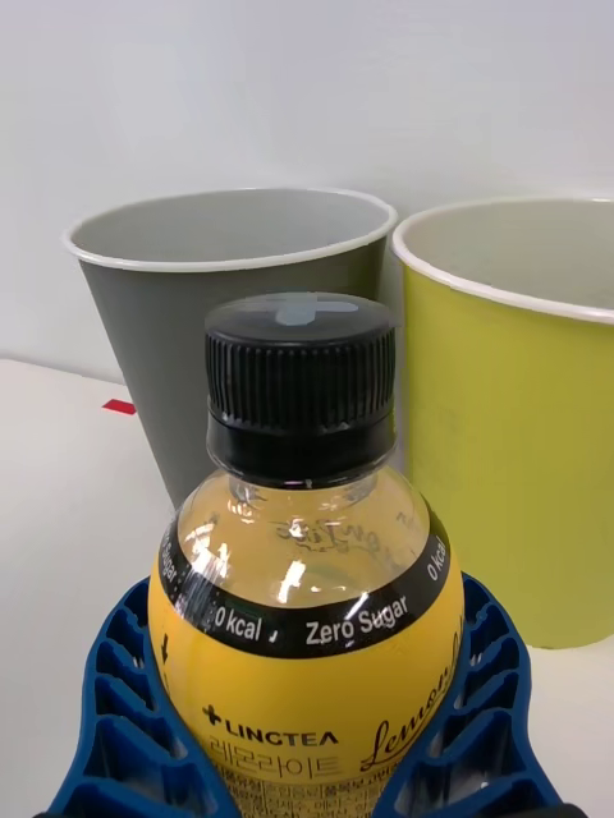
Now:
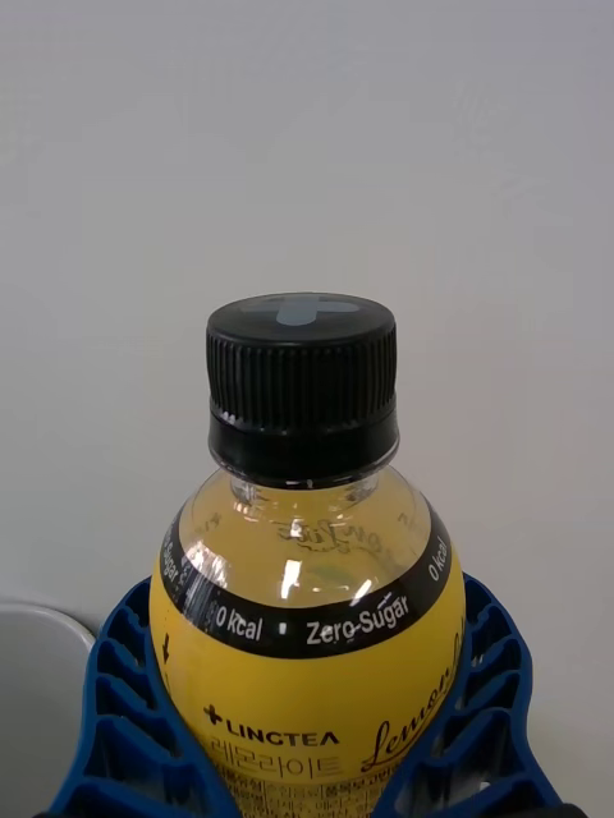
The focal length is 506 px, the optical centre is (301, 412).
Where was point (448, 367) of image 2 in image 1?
out of view
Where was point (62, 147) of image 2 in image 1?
out of view
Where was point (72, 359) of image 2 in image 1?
out of view
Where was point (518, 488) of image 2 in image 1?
out of view
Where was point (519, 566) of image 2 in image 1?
out of view
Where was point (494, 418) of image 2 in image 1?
out of view
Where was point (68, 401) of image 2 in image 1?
out of view
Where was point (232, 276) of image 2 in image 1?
out of view
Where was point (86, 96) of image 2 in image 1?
out of view
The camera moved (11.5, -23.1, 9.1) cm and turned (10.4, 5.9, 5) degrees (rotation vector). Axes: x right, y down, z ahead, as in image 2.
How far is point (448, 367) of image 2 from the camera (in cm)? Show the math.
Match in image 1: out of view, so can't triangulate
Depth by eye ≈ 20.0 cm
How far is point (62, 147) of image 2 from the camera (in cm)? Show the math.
Match in image 1: out of view, so can't triangulate
Depth by eye ≈ 20.9 cm
